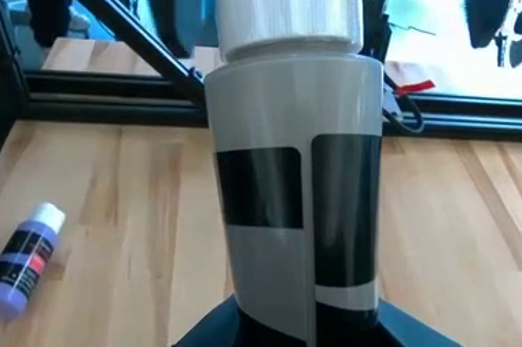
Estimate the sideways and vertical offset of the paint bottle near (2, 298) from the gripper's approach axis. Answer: Left by 20.4 cm and down by 9.7 cm
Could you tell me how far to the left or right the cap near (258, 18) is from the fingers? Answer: Left by 1.2 cm
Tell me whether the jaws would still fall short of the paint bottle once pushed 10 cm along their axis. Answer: Yep
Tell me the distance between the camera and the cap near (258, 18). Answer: 7.2 cm
